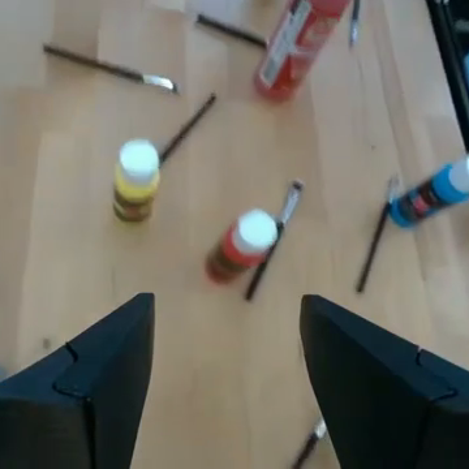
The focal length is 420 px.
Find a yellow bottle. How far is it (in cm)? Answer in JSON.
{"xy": [138, 164], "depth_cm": 29.0}
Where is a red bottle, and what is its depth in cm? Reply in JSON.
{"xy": [309, 20], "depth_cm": 35.9}
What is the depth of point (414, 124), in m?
0.483
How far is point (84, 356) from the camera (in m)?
0.070
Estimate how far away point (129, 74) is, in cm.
43.0
